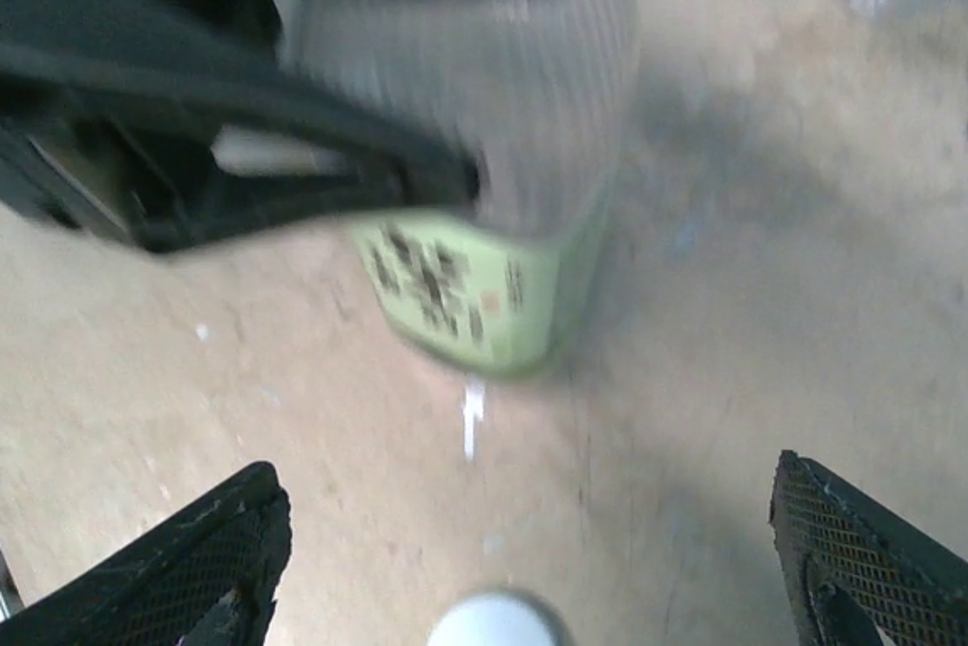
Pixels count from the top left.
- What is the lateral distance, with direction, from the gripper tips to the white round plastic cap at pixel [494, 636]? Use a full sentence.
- The side offset from the fingertips to the white round plastic cap at pixel [494, 636] works out to 1.0 cm to the left.
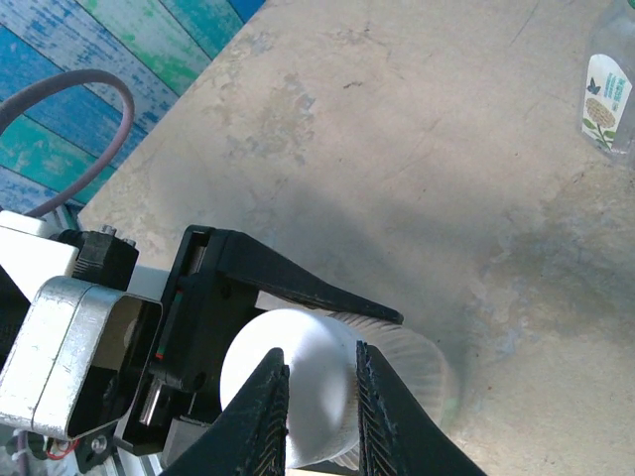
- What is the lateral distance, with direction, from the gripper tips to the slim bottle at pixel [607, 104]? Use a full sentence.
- The side offset from the fingertips to the slim bottle at pixel [607, 104] works out to 17.3 cm to the right.
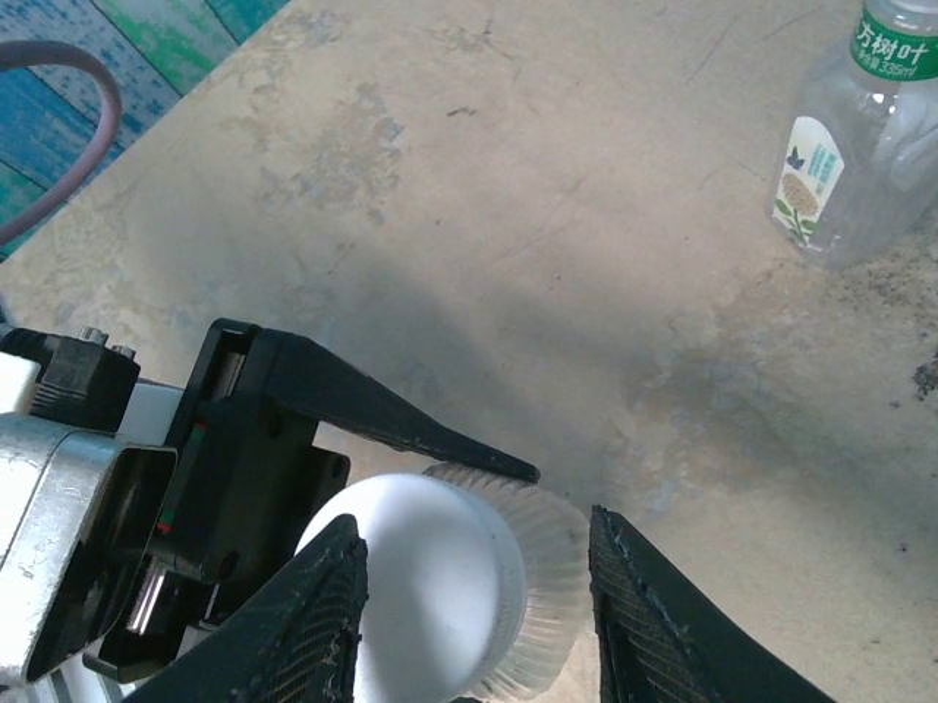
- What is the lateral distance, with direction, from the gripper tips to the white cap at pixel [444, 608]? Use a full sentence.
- The side offset from the fingertips to the white cap at pixel [444, 608] works out to 0.6 cm to the left.
